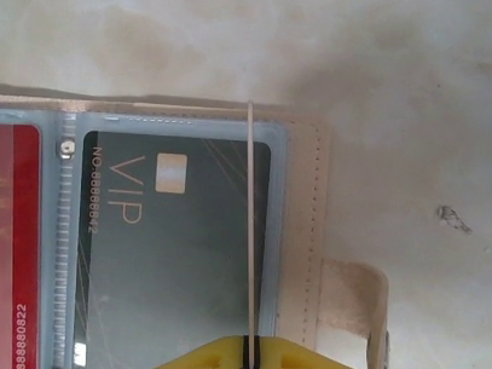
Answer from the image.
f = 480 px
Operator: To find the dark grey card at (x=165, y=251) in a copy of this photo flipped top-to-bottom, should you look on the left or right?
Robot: Left.
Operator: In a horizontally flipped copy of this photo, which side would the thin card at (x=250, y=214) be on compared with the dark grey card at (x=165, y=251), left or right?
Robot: Left.
